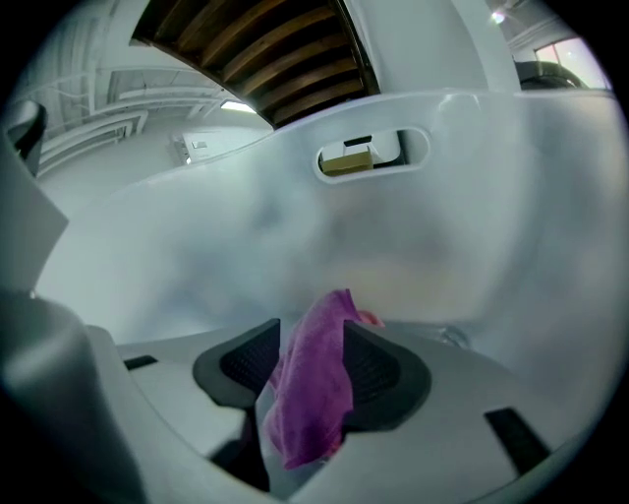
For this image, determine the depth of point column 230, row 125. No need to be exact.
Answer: The estimated depth of point column 230, row 125 from the camera is 229 centimetres.
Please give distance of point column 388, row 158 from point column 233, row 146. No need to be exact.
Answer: distance from point column 388, row 158 to point column 233, row 146 is roughly 304 centimetres
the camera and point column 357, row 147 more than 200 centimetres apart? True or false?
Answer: False.
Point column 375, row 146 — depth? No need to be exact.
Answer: From where the picture was taken, point column 375, row 146 is about 72 centimetres away.
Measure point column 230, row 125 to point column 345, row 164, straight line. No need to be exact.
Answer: The actual distance between point column 230, row 125 and point column 345, row 164 is close to 314 centimetres.
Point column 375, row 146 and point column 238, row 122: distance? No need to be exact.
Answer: The 3D distance between point column 375, row 146 and point column 238, row 122 comes to 338 centimetres.
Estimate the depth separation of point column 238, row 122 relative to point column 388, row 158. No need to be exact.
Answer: Relative to point column 388, row 158, point column 238, row 122 is further back by 171 centimetres.
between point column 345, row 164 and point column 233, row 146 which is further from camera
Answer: Between point column 345, row 164 and point column 233, row 146, the one lying at greater depth is point column 233, row 146.
